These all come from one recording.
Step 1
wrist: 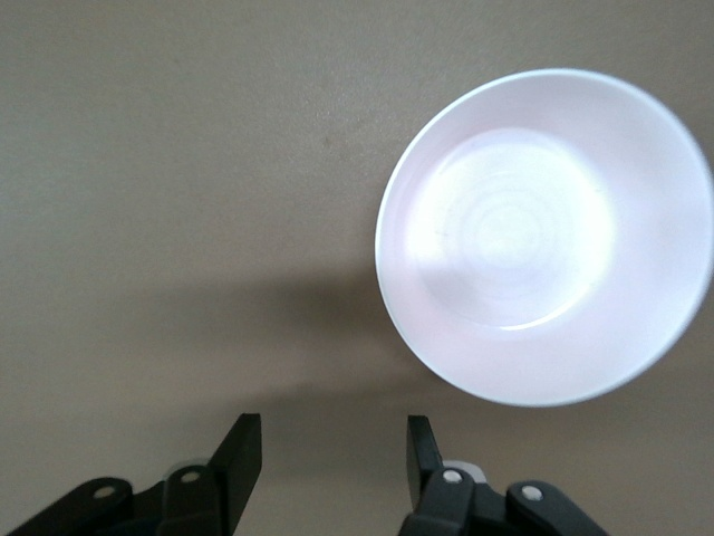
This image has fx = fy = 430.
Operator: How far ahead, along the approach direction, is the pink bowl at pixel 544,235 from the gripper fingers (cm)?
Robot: Something like 3.1 centimetres.
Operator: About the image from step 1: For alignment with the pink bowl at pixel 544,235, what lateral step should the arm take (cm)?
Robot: Roughly 9.1 centimetres right.
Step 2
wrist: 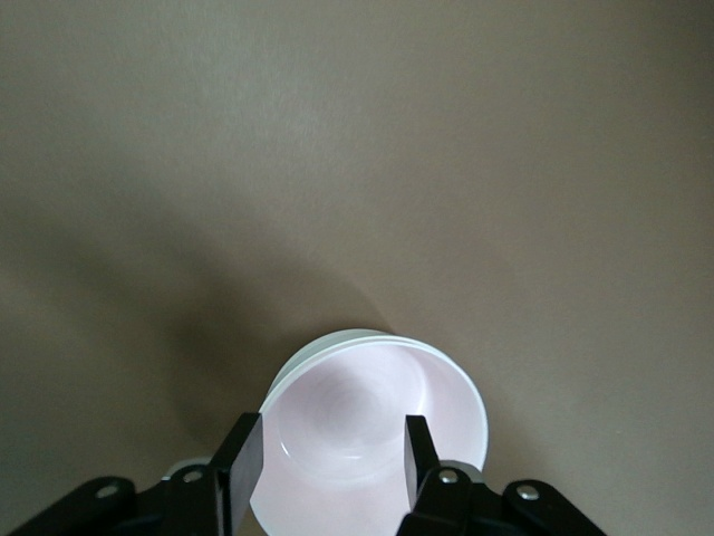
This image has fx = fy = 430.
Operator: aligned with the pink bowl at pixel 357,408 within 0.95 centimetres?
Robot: No
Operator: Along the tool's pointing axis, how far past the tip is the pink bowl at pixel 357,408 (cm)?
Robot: Around 7.7 centimetres forward.
